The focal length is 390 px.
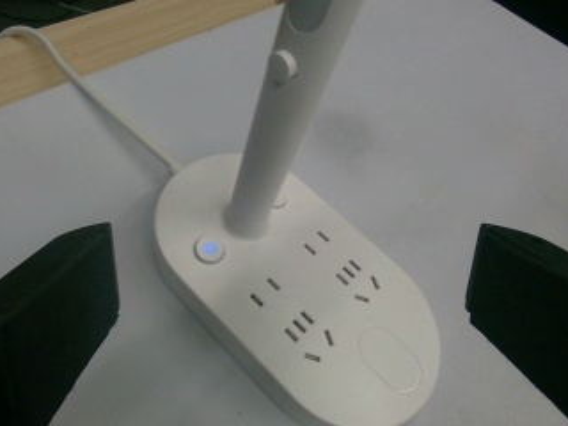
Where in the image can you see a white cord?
[102, 98]

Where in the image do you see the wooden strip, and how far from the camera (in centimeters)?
(11, 75), 28.8 centimeters

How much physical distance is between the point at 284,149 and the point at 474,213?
0.217 m

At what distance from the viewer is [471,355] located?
0.802 feet

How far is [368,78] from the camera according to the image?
1.217 feet

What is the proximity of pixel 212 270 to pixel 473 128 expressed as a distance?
0.297 metres

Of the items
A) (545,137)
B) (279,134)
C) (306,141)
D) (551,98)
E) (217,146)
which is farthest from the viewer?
(551,98)

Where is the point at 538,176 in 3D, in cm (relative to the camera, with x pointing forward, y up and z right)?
(35.9, 3.2, 22.6)

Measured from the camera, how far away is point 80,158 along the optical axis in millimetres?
243

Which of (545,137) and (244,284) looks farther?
(545,137)

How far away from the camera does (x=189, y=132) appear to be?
28.0cm

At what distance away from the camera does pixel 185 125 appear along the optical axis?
0.925ft

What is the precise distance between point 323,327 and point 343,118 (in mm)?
197

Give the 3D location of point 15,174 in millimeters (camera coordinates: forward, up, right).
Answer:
(224, 24, -167)

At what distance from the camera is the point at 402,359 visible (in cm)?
19.8

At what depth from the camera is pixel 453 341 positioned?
0.807 feet

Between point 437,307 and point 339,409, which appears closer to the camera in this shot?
point 339,409

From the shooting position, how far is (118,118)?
257mm

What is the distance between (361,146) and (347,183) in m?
0.044

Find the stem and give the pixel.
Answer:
[277, 114]
